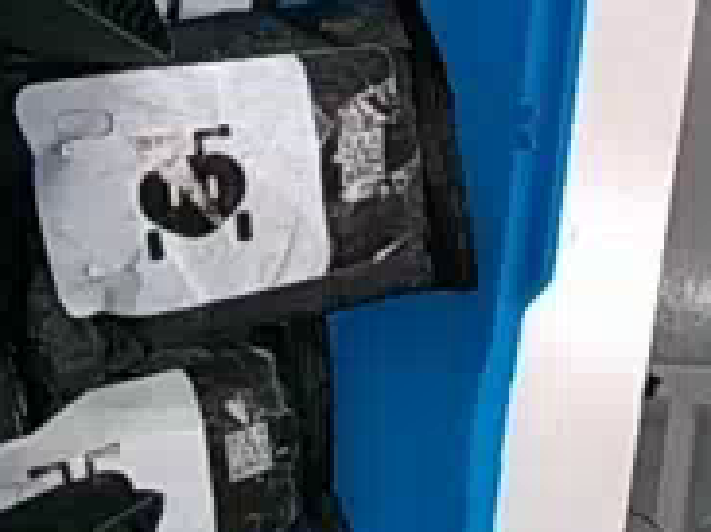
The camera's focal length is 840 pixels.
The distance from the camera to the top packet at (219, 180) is 8in.
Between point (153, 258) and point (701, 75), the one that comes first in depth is point (153, 258).
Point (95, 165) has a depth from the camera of 8in.
